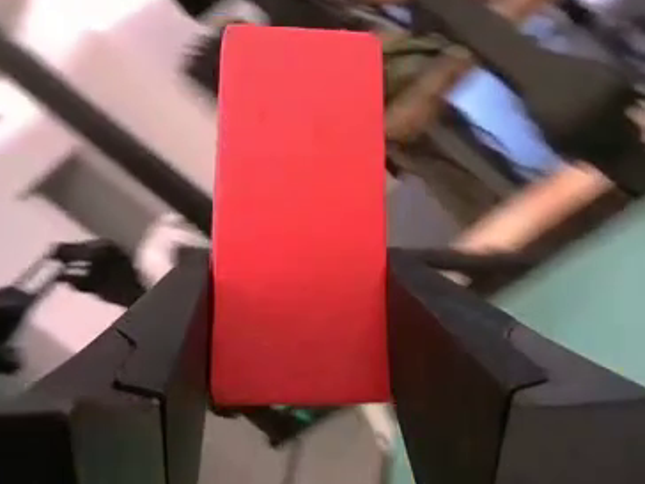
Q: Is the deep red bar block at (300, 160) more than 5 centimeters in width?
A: no
